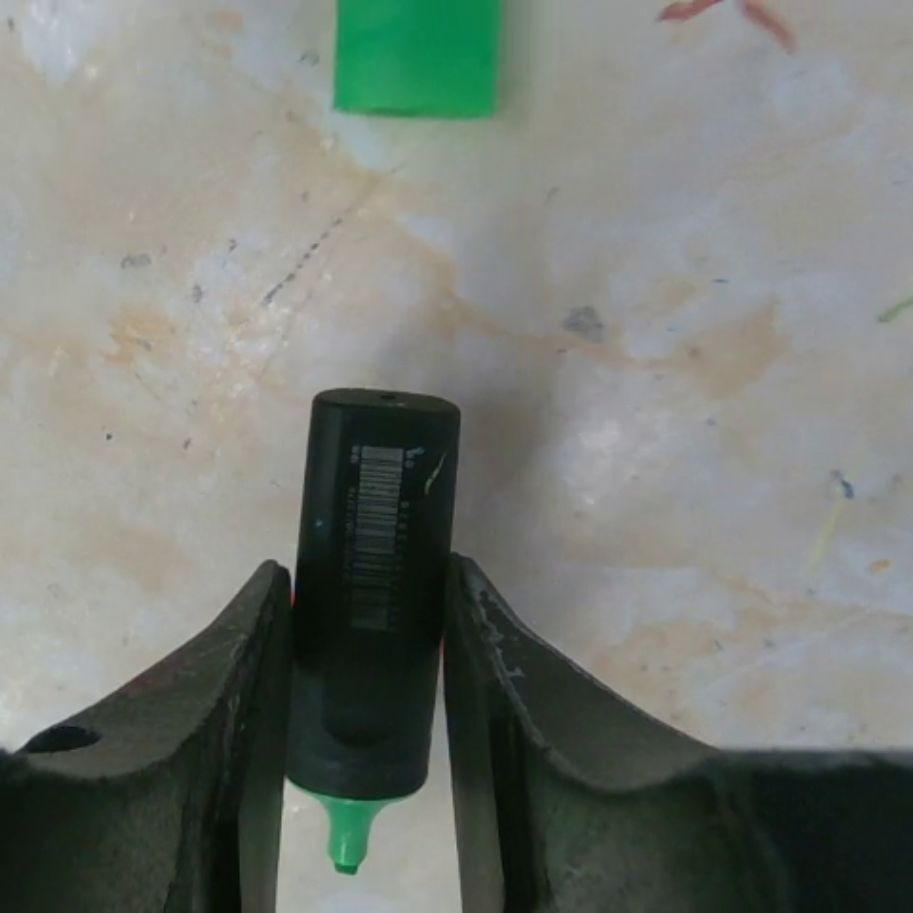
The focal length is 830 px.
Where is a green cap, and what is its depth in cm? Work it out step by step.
Pixel: (415, 48)
Edges: (337, 58), (497, 58)
Span in pixels = 497 - 337 = 160 px
Actual span: about 2.6 cm
Depth = focal length * actual span / span in pixels = 830 * 2.6 / 160 = 13.5 cm
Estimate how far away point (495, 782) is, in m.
0.071
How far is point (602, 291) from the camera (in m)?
0.150
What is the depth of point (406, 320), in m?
0.155
